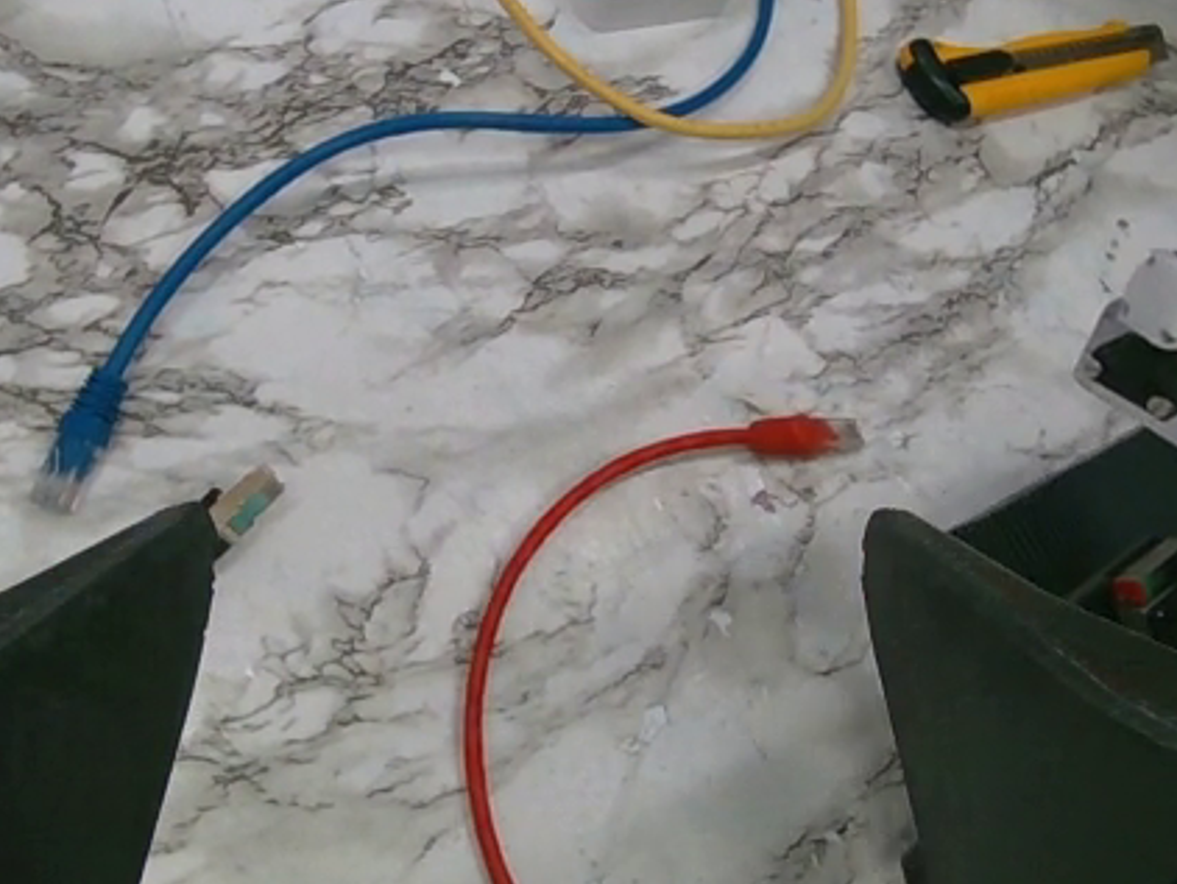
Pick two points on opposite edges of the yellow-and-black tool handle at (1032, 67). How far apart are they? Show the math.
Real span ≈ 3.2 cm
Endpoints: (1030, 38), (1036, 108)
Span in pixels = sqrt((1036 - 1030)^2 + (108 - 38)^2) = 70 px
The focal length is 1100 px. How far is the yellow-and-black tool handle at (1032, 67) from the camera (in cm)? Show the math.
Distance = focal length * real span / span in pixels = 1100 * 3.2 / 70 = 50.3 cm
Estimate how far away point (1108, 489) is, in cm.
38.9
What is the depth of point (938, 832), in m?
0.12
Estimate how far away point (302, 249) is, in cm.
37.5
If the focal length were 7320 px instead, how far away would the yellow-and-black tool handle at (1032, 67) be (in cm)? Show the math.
Distance = focal length * real span / span in pixels = 7320 * 3.2 / 70 = 334.6 cm
